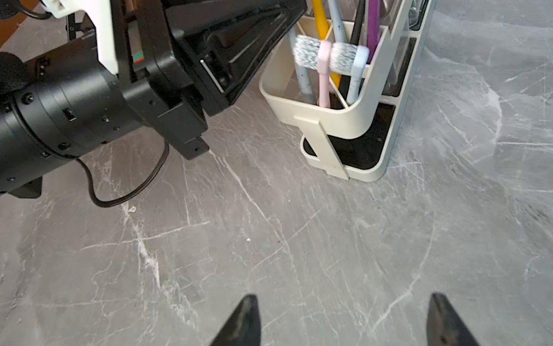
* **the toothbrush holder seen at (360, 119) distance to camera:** 24.0 cm
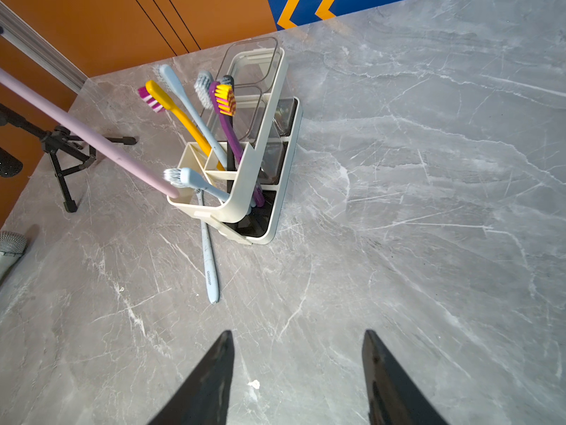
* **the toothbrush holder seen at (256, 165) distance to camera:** 25.9 cm
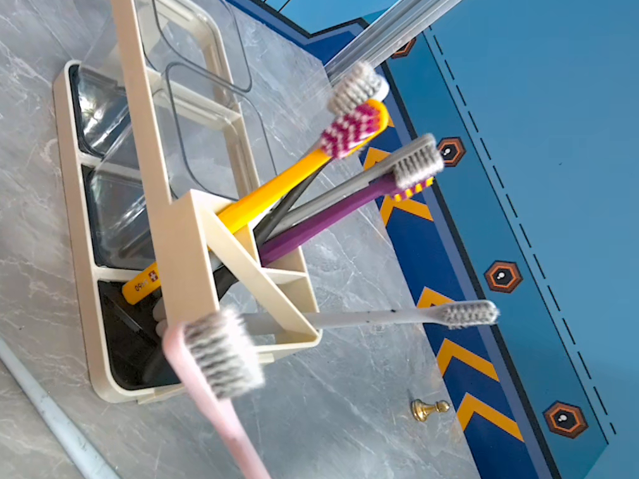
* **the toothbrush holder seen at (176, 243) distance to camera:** 19.1 cm
